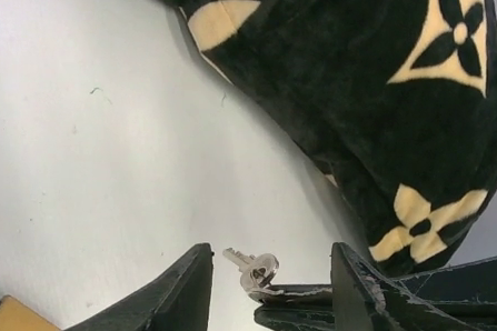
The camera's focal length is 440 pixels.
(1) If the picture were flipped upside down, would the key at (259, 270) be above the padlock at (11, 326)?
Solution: no
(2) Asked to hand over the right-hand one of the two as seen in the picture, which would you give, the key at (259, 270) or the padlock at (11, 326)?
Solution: the key
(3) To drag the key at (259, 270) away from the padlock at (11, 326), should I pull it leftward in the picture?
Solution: no
